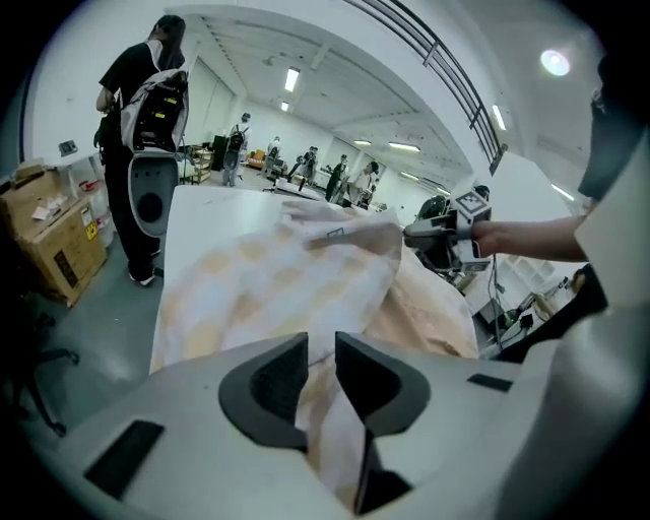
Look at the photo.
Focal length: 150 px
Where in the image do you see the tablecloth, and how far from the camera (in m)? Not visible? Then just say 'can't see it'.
(273, 285), 0.186 meters
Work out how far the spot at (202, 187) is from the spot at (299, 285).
Somewhere around 0.390 meters.
